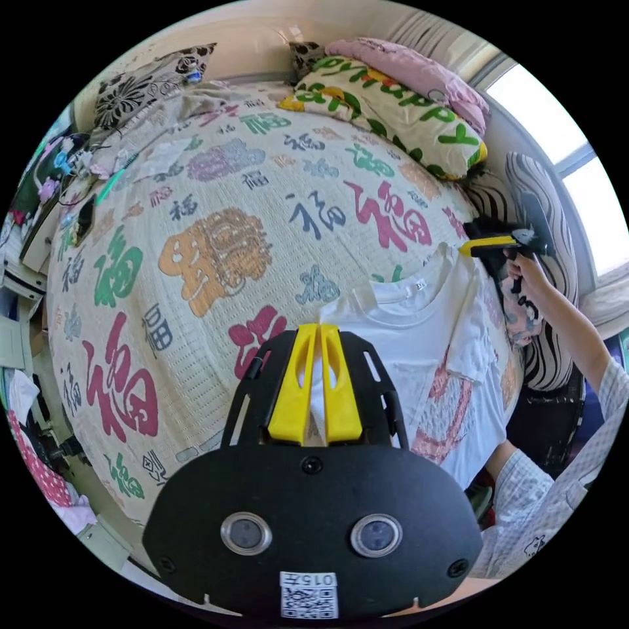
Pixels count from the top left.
Q: In this picture, how far from the camera is pixel (177, 451), in millimetres? A rough figure will do.
A: 211
Q: what depth is pixel (437, 229) at
In millimetres, please. A rough figure will do.
A: 462
Q: Looking at this photo, what's the depth of pixel (416, 168), in millimetres? A rough figure will do.
A: 537
Q: In this image, which is closer: pixel (372, 252) or pixel (187, 346)?
A: pixel (187, 346)
Q: Between pixel (177, 451) and pixel (437, 229), what's the distance, in millimetres? A rough figure will do.
A: 838
